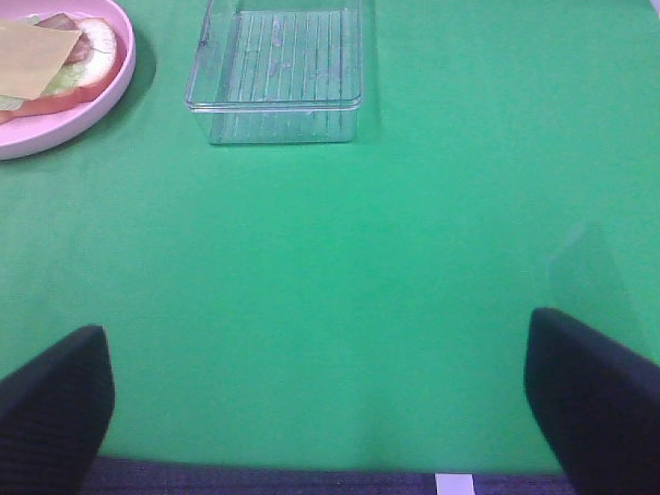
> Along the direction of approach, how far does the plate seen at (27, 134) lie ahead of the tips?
approx. 35.2 cm
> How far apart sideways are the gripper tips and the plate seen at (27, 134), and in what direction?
left: 22.6 cm
